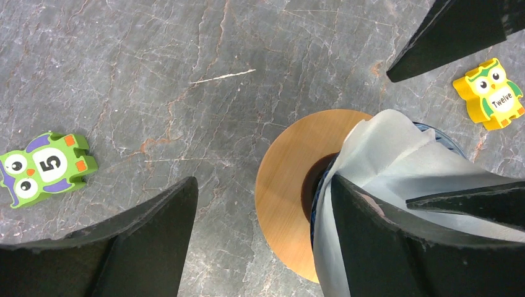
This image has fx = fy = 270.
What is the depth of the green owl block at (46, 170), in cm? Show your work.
True size ~ 5.1 cm
Edge pixels: (36, 138), (54, 193)
Apparent size = sqrt((54 - 36)**2 + (193 - 138)**2) = 58 px
Depth = focal length * true size / apparent size = 270 * 5.1 / 58 = 23.7 cm
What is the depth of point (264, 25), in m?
0.285
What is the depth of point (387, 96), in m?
0.295
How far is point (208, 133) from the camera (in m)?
0.269
